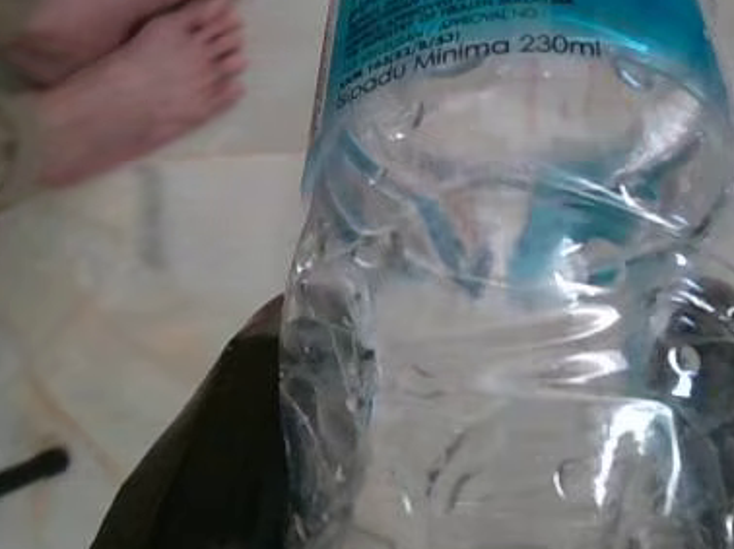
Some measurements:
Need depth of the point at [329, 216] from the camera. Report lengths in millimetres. 78
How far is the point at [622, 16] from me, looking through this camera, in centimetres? 7.7
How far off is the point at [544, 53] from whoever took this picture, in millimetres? 76
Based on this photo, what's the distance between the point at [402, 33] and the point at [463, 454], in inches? 1.7
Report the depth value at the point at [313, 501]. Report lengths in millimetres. 70
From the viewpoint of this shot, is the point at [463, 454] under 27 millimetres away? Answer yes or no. No.
